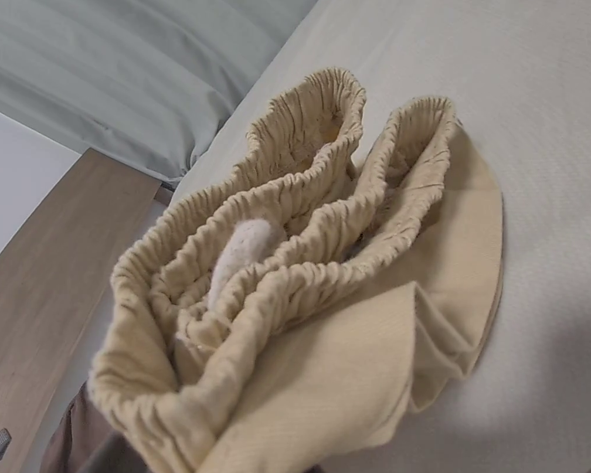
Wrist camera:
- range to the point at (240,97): 105.1 centimeters.
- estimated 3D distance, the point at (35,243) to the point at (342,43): 108.6 centimeters.
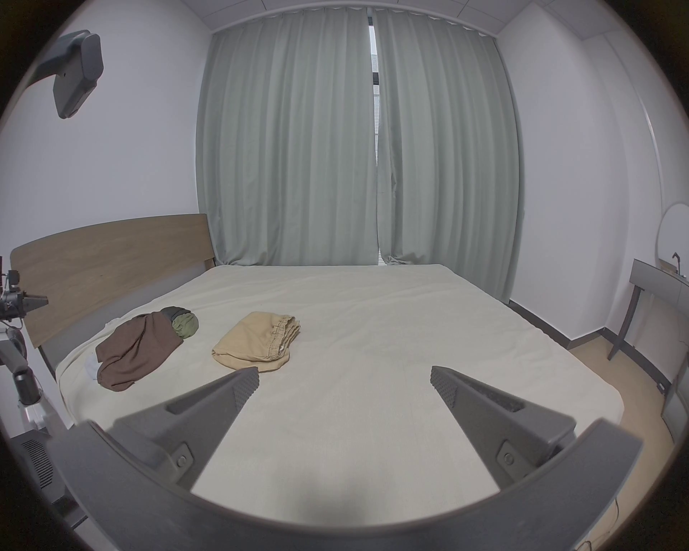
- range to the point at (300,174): 127.1 centimeters.
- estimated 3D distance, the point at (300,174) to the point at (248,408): 141.7 centimeters.
